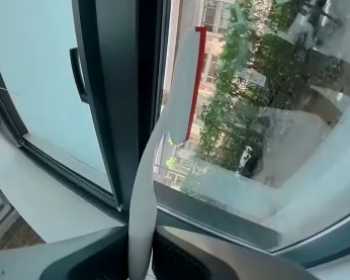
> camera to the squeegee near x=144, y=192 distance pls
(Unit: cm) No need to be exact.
I'd say 9 centimeters.
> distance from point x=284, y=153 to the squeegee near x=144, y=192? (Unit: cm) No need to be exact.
32 centimeters or so.
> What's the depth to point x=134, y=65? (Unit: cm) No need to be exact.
About 20 centimeters.
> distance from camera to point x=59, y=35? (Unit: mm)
Roughly 249 millimeters from the viewpoint.
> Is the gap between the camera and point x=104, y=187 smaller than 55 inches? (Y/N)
Y.
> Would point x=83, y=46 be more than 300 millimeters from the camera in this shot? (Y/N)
N.
